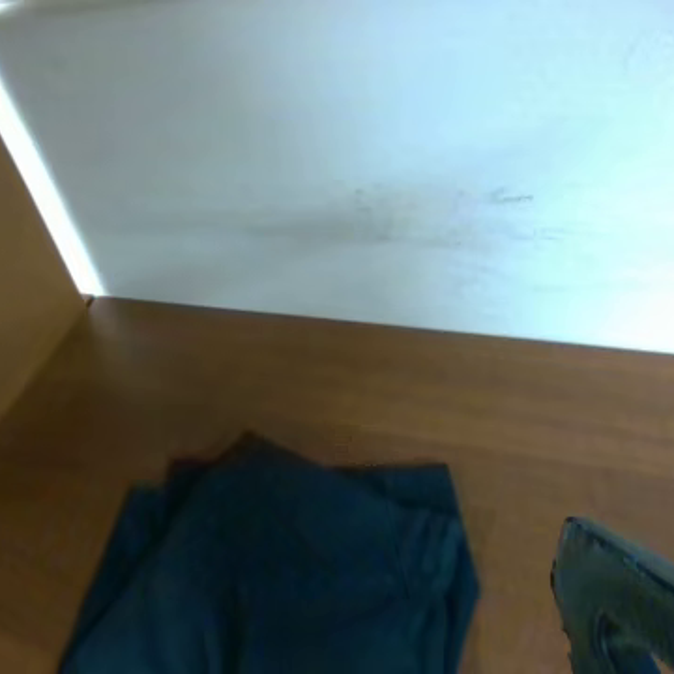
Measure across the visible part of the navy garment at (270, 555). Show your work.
Actual size ≈ 30.9 cm
Edge pixels: (105, 555), (468, 555)
Size in the image = 468 − 105 = 363 px
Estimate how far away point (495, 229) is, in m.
0.565
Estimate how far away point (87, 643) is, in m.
0.476
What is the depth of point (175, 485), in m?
0.574
